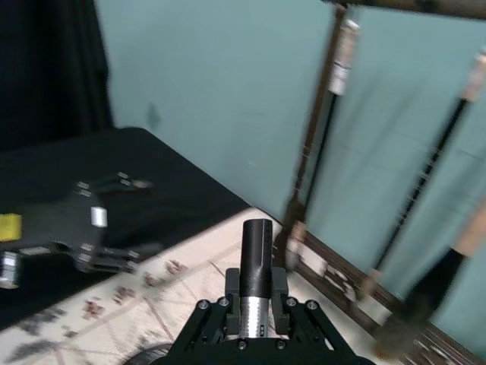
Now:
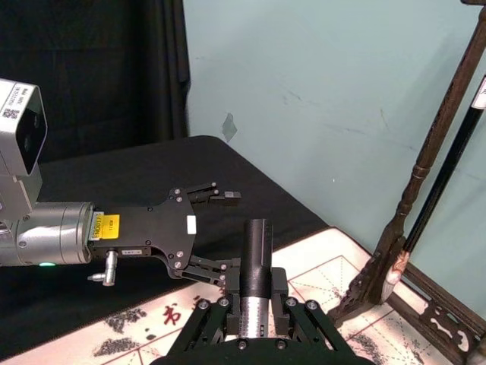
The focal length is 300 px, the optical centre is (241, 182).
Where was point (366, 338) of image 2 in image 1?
hidden
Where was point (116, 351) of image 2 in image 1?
[31, 354]
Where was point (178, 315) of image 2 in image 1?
[100, 309]
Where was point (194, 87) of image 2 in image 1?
[115, 78]
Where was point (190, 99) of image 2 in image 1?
[113, 90]
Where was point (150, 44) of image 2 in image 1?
[59, 30]
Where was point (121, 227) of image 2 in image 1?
[23, 227]
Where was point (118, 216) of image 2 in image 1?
[18, 216]
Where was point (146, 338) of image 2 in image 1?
[66, 336]
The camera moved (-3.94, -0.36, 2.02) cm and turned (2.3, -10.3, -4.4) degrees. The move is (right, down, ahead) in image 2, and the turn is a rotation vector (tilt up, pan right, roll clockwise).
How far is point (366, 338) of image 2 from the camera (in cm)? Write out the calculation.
Match in image 1: hidden, so can't triangulate
Estimated depth ≈ 34.0 cm
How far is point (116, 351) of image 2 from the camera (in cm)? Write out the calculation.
Match in image 1: (31, 354)
Lens distortion: small
Corrected for the turn = (31, 354) rotated by (-2.3, 10.3, 4.4) degrees = (88, 338)
Parallax in x = 88 - 116 = -28 px
Pixels from centre = 88 - 241 = -153 px
Depth = (focal length * move right - pixels from centre * move ahead) / parallax = (300 * (-3.94) - (-153) * 2.02) / (-28) = (-1182 - (-309.06)) / (-28) = -872.94 / (-28) = 31.2 cm
